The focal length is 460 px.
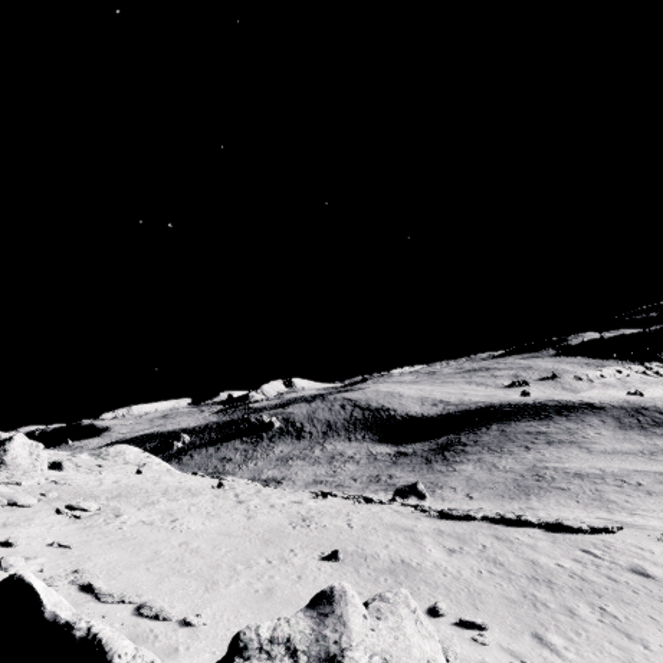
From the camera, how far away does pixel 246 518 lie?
20890 mm

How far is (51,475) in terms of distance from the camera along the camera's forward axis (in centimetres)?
2780

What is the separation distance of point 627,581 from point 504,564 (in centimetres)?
388

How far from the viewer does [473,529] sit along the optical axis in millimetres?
19826

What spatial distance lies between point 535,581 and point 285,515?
11.9 meters

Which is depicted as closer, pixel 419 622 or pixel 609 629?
pixel 419 622

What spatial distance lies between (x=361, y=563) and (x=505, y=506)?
2583 cm

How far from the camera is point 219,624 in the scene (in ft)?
32.4

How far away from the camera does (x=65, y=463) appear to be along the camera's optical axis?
30.5 metres

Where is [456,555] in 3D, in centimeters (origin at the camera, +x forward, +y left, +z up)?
(1617, -467, -838)

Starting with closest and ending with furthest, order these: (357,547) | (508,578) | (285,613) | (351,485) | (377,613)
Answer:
(377,613) < (285,613) < (508,578) < (357,547) < (351,485)

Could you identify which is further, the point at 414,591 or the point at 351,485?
the point at 351,485

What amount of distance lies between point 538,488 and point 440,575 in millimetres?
30758

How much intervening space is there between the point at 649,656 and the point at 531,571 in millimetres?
4967

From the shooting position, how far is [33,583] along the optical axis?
17.7ft

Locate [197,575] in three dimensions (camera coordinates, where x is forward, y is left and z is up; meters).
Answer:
(12.80, 3.71, -6.95)

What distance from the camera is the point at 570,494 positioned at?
121ft

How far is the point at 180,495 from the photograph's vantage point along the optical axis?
84.2 ft

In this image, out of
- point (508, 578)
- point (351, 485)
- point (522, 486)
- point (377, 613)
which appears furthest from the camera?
point (351, 485)

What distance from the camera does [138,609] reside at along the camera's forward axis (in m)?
10.1

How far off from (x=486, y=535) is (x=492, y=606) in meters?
7.19

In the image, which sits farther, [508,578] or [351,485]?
[351,485]

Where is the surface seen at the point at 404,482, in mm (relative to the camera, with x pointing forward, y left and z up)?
(55190, -9234, -18992)
